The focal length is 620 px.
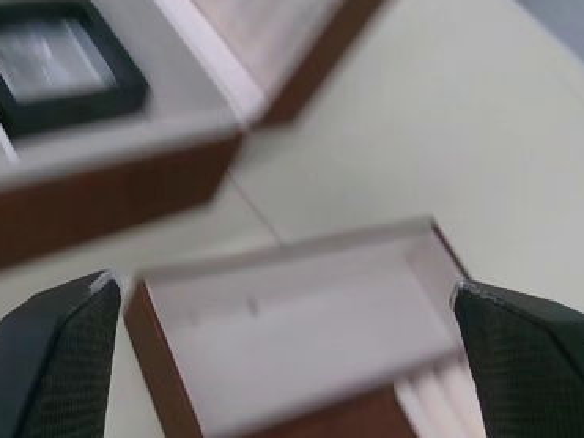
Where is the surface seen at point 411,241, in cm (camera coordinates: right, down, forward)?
(5.7, 1.2, 30.6)

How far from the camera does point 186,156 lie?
0.231 meters

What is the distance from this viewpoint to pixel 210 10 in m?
0.273

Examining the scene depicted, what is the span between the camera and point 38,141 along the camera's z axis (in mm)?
251

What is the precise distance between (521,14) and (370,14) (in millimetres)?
534

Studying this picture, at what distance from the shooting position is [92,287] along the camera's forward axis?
3.53 inches

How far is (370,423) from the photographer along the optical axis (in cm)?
22.8

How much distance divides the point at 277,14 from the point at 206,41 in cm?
3.4

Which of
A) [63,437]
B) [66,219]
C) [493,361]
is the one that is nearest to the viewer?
[63,437]

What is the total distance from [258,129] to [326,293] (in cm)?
7.7

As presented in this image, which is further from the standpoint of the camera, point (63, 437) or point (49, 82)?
point (49, 82)

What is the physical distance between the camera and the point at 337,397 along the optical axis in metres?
0.231

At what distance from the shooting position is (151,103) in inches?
10.98

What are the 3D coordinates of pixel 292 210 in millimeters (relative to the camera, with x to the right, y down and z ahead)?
(-1, -4, 312)

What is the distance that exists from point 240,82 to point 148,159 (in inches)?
2.41

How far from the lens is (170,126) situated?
22.3cm

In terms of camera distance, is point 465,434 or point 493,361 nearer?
point 493,361

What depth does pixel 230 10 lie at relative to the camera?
0.872ft

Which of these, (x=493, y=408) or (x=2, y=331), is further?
(x=493, y=408)

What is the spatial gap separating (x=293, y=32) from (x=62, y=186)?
0.362 feet

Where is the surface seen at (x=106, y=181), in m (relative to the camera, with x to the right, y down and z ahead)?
(-0.065, -0.013, 0.213)

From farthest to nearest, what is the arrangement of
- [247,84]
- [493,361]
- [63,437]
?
[247,84], [493,361], [63,437]
